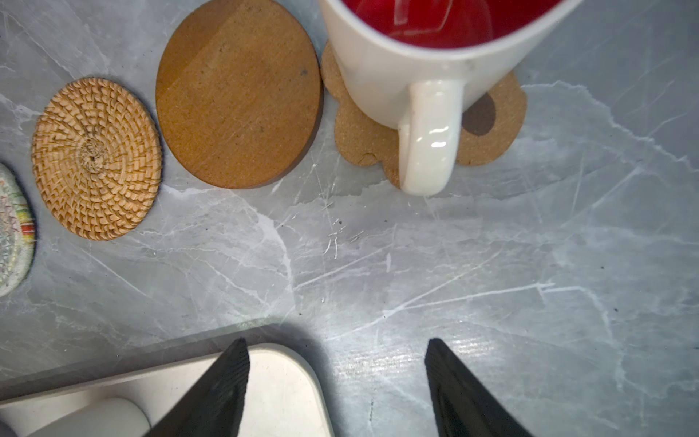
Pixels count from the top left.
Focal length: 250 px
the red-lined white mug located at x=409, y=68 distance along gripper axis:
1.6 cm.
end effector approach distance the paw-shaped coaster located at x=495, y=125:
7.8 cm.
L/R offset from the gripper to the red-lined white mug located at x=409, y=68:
2.0 cm to the right.
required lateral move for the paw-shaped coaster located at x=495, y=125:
Right.
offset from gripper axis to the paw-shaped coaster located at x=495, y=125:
8.7 cm to the right; 6.7 cm up.
